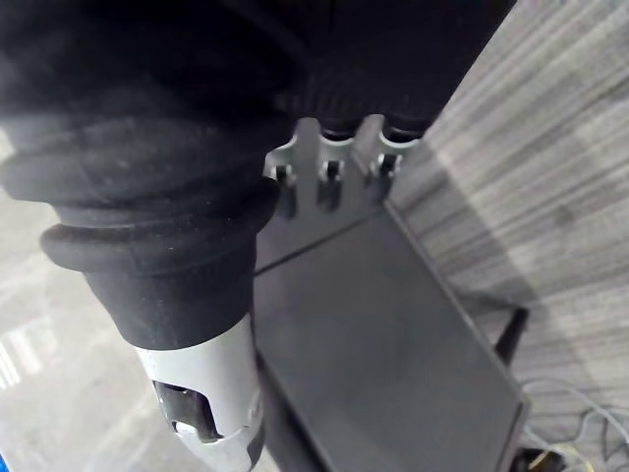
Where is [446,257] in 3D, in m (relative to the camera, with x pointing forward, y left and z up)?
(0.685, -0.320, -0.020)

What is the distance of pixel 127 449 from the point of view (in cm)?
47.5

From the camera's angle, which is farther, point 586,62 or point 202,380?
point 586,62

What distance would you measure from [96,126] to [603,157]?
2.105 ft

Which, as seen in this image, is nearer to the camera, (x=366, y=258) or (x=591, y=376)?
(x=366, y=258)

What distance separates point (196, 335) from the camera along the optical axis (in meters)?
0.066

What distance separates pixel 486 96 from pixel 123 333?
64.7 cm

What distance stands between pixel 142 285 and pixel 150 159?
24mm

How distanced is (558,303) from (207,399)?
0.707 meters

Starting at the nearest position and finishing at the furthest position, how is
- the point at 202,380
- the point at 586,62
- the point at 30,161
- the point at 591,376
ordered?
the point at 30,161 < the point at 202,380 < the point at 586,62 < the point at 591,376

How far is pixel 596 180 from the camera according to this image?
1.520 ft

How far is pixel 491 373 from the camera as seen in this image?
1.505ft

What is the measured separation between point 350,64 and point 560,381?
0.820 metres

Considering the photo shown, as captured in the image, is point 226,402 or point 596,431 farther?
point 596,431

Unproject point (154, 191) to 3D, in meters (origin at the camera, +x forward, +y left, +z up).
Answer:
(0.049, 0.025, 0.010)

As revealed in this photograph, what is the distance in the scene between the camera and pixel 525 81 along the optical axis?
47.8 centimetres

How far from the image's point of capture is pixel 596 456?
615 millimetres

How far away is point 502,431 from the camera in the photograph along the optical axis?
1.379 feet

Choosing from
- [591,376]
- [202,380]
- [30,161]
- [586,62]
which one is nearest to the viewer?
[30,161]

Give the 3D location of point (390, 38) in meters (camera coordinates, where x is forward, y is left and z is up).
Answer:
(0.061, -0.017, 0.043)

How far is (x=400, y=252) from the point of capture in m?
0.465

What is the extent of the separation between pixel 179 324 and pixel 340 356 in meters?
0.306

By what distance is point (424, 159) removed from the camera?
0.640 metres
